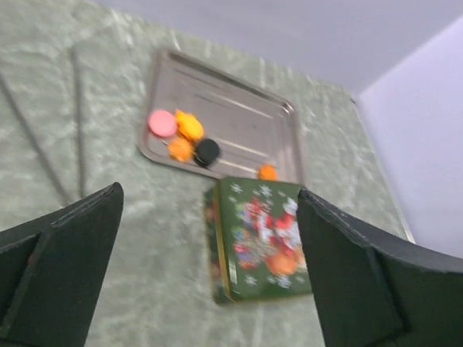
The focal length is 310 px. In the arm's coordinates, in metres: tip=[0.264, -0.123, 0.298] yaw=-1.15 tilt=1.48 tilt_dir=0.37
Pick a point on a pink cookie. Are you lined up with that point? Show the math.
Pink cookie: at (162, 125)
Spot straight below the gripper: (88, 289)
Error right in the picture: about 0.053 m
Error up in the picture: about 0.255 m
Picture right, in the arm's axes = (cos(yaw), sin(yaw)) = (cos(-1.15), sin(-1.15)) = (0.408, -0.913)
Picture up, in the arm's axes = (-sin(yaw), cos(yaw)) = (0.913, 0.408)
Move = error right * picture right + error up * picture up = 0.053 * (0.408, -0.913) + 0.255 * (0.913, 0.408) = (0.254, 0.056) m
Target = tip + move = (0.264, -0.123) + (0.254, 0.056) = (0.518, -0.067) m
Distance to move = sqrt(0.254^2 + 0.056^2) = 0.260 m
Lined up (within 0.02 m)? 0.260 >= 0.02, so no
